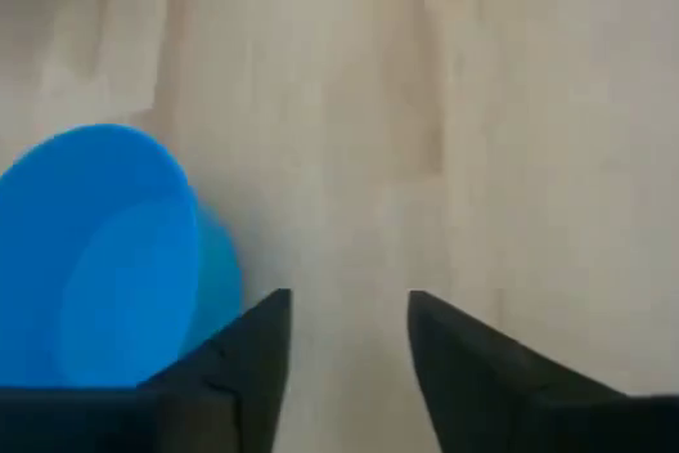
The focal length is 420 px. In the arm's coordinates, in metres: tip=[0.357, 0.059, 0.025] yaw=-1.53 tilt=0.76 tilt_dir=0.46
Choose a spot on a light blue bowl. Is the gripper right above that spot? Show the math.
Light blue bowl: at (72, 258)
Where the gripper would land: (391, 321)
Error right in the image ≈ -0.139 m
Error up in the image ≈ 0.032 m
Image right, in the arm's axes = (cos(yaw), sin(yaw)) = (cos(-1.53), sin(-1.53)) = (0.041, -0.999)
Image up, in the arm's axes = (-sin(yaw), cos(yaw)) = (0.999, 0.041)
Move = error right × image right + error up × image up = -0.139 × (0.041, -0.999) + 0.032 × (0.999, 0.041) = (0.026, 0.140) m
New position = tip + move = (0.357, 0.059) + (0.026, 0.140) = (0.383, 0.199) m
Length of the move = √(0.026² + 0.140²) = 0.142 m
Lined up (within 0.02 m)? 0.142 ≥ 0.02, so no
